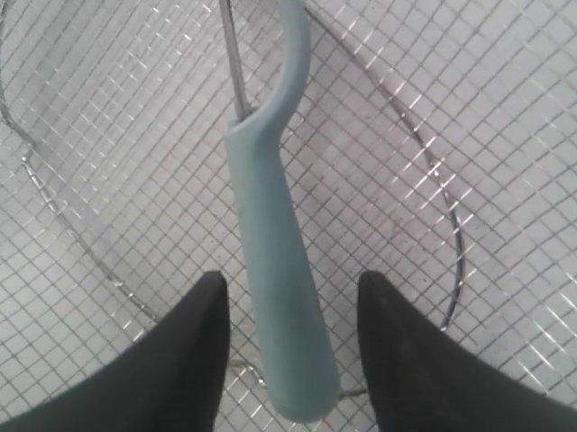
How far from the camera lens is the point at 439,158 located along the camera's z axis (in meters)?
0.153

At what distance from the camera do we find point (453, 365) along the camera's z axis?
0.239 ft

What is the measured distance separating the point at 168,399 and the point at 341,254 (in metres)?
0.100

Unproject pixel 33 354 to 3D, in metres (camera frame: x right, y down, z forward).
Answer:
(-0.107, 0.065, 0.189)

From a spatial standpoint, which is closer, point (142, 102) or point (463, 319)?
point (463, 319)

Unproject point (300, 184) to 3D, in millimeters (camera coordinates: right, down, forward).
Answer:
(5, -5, 164)

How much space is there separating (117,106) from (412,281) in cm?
13.1

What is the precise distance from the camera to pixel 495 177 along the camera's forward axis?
148 millimetres

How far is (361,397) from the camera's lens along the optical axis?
0.516ft

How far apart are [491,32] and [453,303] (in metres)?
0.090

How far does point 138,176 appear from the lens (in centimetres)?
17.8

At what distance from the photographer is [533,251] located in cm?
14.3

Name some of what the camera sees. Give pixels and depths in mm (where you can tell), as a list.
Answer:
- basket (108, 108): 179 mm
- peeler (275, 234)

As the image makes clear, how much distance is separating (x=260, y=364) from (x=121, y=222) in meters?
0.079

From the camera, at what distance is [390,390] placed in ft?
0.285

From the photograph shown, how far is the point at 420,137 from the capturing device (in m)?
0.153

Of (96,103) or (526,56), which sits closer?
(526,56)
